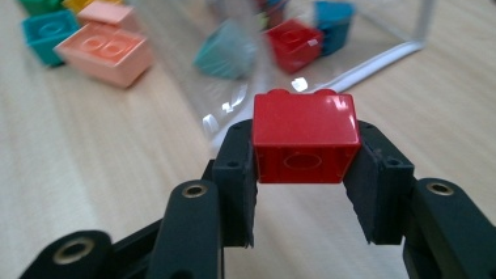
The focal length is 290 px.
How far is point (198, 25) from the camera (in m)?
0.249
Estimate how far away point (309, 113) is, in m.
0.088
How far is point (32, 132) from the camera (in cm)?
17.1
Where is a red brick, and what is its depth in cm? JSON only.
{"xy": [305, 138], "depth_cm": 8.3}
